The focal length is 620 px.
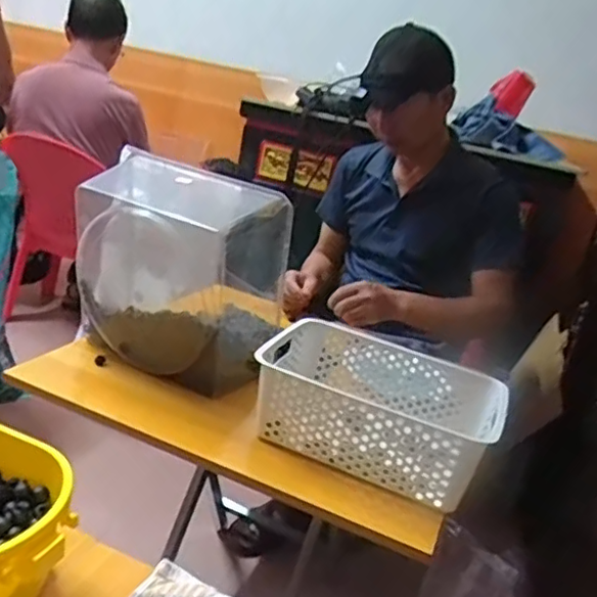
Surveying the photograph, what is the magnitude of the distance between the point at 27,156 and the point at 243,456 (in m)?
1.53

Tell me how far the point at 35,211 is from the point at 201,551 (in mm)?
1298

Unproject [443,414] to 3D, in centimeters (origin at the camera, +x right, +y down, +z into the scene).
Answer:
(21.3, 17.1, 91.7)

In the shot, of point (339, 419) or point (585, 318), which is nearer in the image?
point (339, 419)

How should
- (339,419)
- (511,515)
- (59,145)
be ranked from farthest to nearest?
(59,145) > (511,515) > (339,419)

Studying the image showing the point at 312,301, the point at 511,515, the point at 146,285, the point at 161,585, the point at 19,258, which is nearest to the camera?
the point at 161,585

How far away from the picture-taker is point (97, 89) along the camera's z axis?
1.84m

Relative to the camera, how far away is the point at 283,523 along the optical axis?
4.255 feet

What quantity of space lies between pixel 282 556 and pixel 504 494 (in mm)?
503

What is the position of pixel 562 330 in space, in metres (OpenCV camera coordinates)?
(0.663, 0.081, 1.561)

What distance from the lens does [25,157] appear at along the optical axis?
1.96 metres

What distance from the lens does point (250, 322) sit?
1142 mm

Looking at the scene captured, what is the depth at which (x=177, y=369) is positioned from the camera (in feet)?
2.93

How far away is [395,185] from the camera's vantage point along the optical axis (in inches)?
52.84

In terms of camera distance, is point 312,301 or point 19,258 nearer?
point 312,301

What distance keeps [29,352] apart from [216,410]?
1701 mm

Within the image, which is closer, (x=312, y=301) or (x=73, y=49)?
(x=312, y=301)

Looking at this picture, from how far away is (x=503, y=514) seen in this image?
138.6 centimetres

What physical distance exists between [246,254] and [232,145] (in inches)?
36.36

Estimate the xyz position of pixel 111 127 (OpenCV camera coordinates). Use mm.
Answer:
(-566, -519, 1889)

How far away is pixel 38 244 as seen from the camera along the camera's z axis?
7.073 feet

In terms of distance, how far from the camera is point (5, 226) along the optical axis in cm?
137.4

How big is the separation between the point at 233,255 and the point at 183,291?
0.681ft
